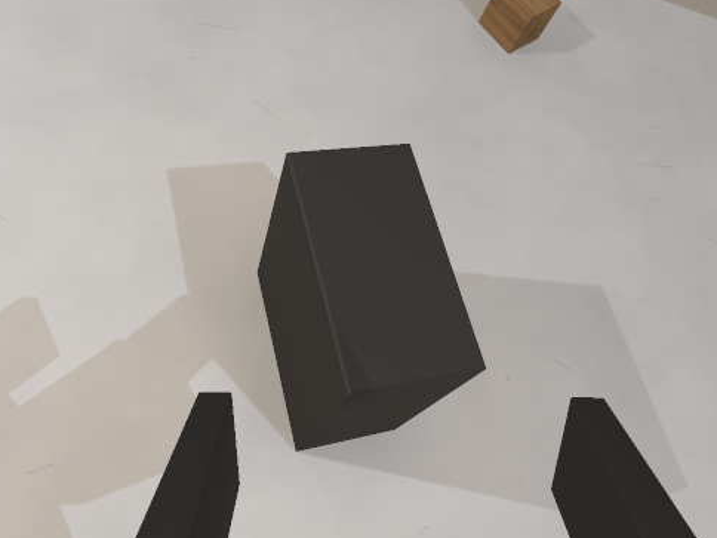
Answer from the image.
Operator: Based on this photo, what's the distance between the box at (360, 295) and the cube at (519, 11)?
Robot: 253 mm
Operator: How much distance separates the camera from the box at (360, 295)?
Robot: 183 mm
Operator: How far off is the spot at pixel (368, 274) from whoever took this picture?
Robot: 187 mm
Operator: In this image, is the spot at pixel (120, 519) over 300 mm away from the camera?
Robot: No
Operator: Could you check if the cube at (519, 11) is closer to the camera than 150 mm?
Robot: No
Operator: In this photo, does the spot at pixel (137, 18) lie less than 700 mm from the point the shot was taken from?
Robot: Yes
